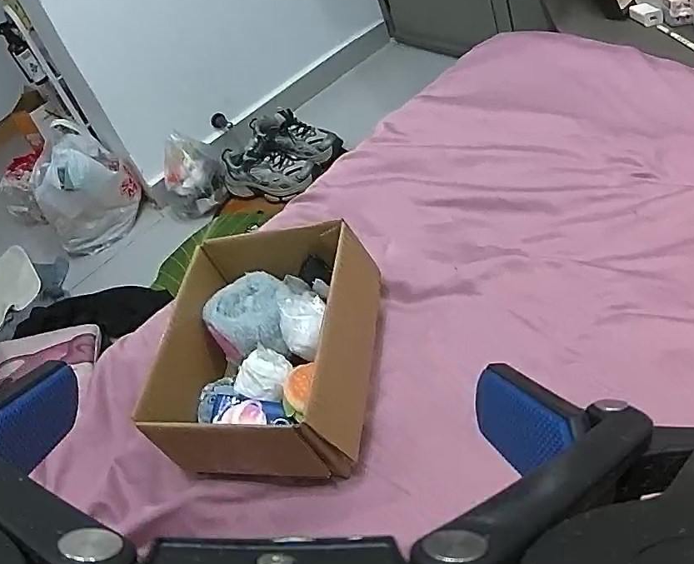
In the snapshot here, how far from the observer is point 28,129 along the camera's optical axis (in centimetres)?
178.4

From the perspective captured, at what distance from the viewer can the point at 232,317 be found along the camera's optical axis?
54.3cm

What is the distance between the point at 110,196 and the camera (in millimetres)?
1500

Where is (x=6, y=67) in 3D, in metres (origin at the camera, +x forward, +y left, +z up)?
(2.180, 1.395, 0.872)

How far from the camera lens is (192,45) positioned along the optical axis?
148.8 cm

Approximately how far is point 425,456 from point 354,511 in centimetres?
6.8

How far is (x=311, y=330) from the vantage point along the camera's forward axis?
51.7 cm

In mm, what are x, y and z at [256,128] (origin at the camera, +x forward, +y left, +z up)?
(1522, 226, 385)

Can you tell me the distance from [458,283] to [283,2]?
51.96 inches

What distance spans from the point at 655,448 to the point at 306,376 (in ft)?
1.391

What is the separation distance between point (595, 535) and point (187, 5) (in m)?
1.604

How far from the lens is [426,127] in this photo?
738 millimetres

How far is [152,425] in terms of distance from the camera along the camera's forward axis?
45.5cm

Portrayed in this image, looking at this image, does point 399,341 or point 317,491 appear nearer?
point 317,491

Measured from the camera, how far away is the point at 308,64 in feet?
5.738

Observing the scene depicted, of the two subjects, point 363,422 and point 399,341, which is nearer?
point 363,422

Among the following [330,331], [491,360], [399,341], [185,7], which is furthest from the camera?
[185,7]

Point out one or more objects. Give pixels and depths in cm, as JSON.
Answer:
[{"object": "sheet", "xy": [633, 235], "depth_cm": 53.5}]
